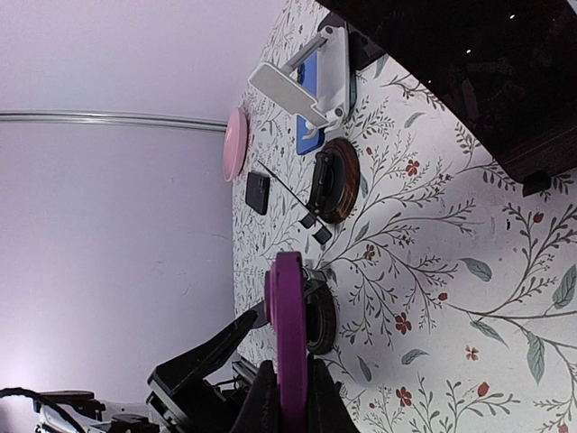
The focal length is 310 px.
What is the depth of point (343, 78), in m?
0.291
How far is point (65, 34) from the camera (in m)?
0.498
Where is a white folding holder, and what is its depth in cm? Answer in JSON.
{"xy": [271, 81], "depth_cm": 28.6}
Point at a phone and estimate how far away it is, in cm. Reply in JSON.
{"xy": [257, 182], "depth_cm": 59.7}
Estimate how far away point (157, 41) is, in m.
0.595
